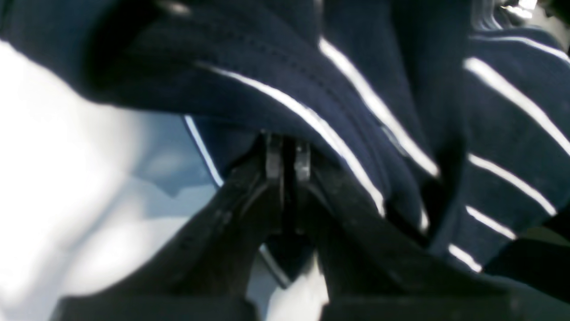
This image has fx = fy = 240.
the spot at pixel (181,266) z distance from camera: 0.052 meters.
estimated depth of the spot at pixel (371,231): 0.061 meters.
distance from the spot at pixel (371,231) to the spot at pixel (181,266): 0.045 meters.
